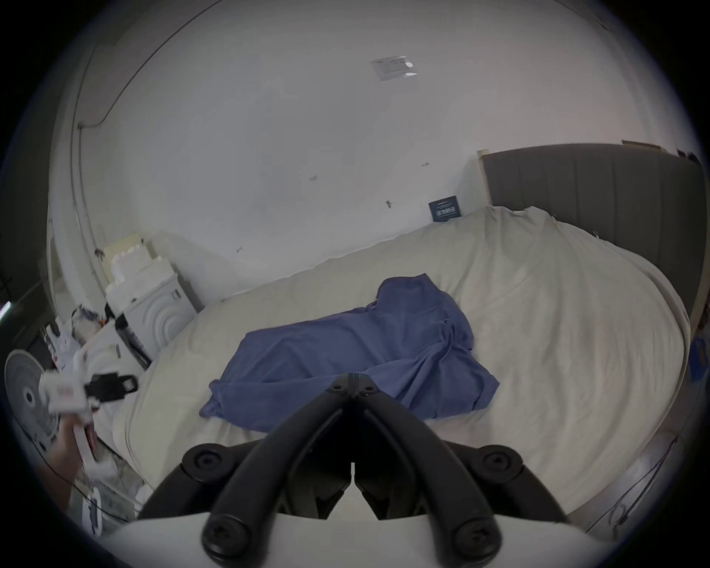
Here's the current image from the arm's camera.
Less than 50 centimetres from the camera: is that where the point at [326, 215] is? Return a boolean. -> False
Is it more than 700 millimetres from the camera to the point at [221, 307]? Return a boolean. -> True
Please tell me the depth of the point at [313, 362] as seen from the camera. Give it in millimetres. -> 414
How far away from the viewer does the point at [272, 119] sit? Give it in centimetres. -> 90.0
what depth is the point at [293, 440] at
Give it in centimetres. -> 5.3
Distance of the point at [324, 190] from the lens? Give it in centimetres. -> 108.7
